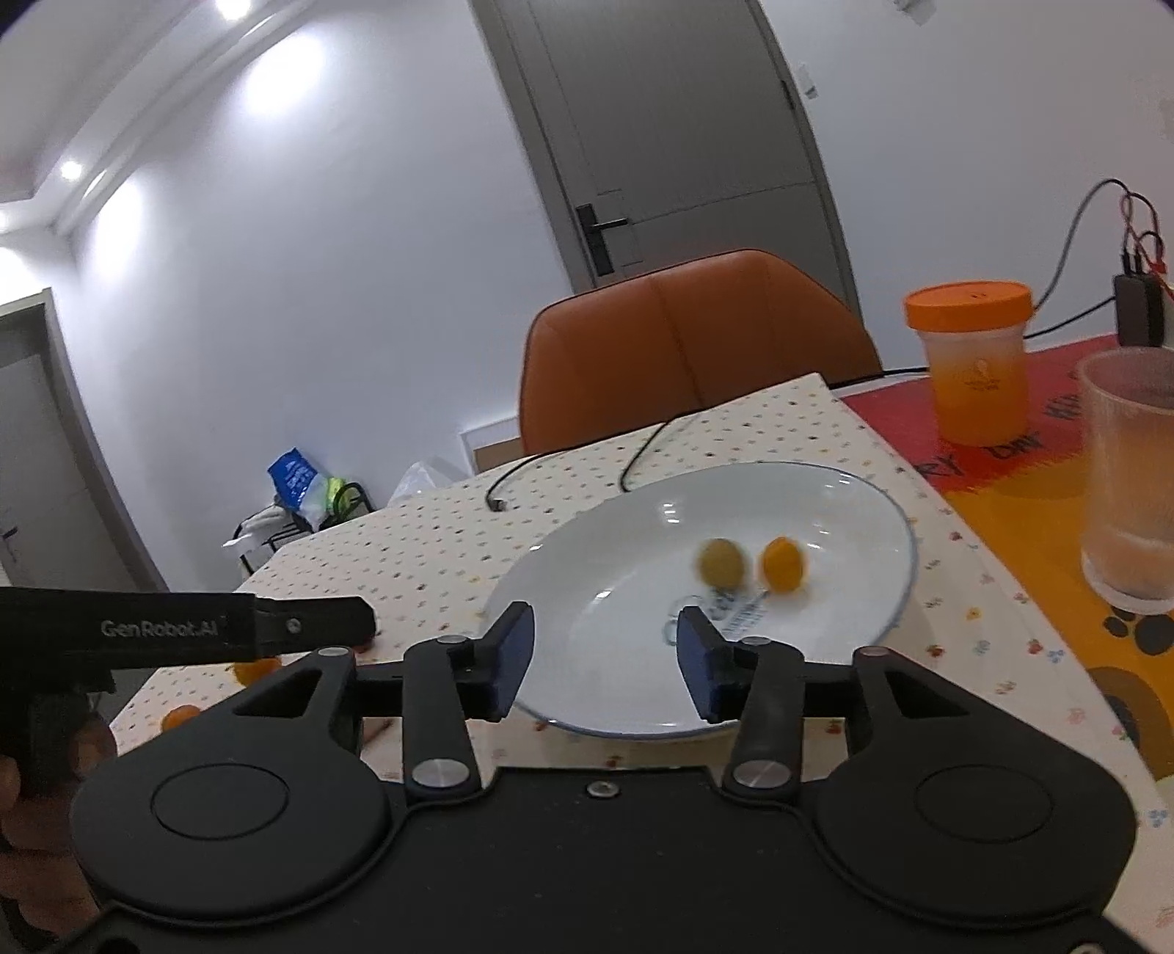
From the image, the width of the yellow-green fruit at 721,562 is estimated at 2.7 centimetres.
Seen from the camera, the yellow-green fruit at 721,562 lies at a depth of 27.1 centimetres.
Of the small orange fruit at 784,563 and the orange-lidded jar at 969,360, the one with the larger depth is the orange-lidded jar.
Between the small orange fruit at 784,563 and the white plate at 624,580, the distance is 9.6 centimetres.
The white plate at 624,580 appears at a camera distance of 31.0 centimetres.
